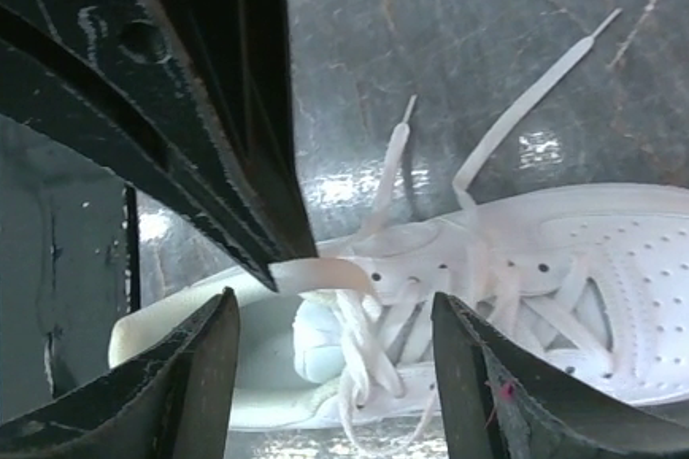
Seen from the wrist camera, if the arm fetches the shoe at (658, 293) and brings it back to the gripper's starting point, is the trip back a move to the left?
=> Yes
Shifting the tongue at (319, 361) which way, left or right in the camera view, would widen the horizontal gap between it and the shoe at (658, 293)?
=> Left
